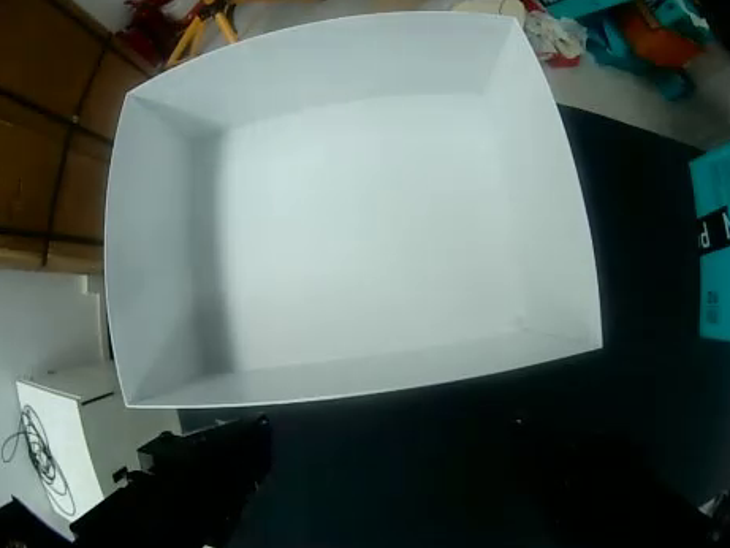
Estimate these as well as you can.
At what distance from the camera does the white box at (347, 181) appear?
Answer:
Around 0.352 m.
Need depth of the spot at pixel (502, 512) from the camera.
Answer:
The spot at pixel (502, 512) sits about 0.314 m away.
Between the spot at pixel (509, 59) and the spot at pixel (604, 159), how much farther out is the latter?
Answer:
0.086 m farther.
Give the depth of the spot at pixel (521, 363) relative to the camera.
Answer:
I'd estimate 0.209 m.
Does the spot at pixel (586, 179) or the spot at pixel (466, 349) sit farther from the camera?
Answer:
The farther one is the spot at pixel (586, 179).
